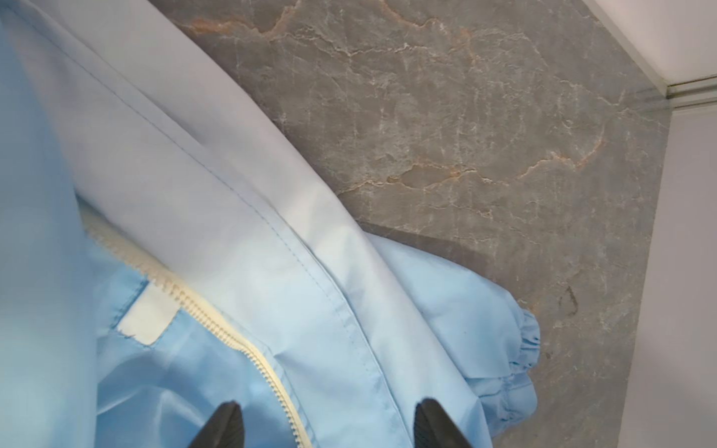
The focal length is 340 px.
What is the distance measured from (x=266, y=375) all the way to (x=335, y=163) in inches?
4.82

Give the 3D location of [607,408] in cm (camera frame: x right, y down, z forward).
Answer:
(34.7, 24.4, 51.2)

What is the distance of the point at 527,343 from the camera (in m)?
0.327

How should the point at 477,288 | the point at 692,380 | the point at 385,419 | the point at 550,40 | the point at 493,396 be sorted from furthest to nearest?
1. the point at 692,380
2. the point at 550,40
3. the point at 493,396
4. the point at 477,288
5. the point at 385,419

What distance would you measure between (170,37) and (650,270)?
0.692m

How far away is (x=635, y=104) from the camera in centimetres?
48.3

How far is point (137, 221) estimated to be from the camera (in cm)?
13.6

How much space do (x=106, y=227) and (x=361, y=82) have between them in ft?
0.539

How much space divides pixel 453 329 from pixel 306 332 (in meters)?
0.131

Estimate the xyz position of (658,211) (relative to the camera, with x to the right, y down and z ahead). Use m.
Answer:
(0.455, -0.017, 0.572)

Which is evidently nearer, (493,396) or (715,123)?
(493,396)

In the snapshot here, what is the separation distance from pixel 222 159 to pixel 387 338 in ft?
0.425

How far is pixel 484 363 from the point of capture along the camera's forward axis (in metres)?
0.284

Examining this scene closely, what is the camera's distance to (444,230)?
27.8cm

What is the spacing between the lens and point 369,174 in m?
0.229

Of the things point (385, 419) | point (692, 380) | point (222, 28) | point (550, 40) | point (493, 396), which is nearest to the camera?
point (222, 28)

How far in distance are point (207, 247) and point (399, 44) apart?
0.180 meters

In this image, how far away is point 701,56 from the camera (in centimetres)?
51.8

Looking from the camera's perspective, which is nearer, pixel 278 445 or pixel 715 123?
pixel 278 445

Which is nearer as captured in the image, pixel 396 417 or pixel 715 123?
pixel 396 417

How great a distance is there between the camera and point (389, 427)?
0.644 ft

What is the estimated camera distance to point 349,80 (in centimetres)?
21.5

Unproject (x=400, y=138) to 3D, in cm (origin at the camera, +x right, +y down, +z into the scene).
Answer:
(2.8, -5.6, 24.4)
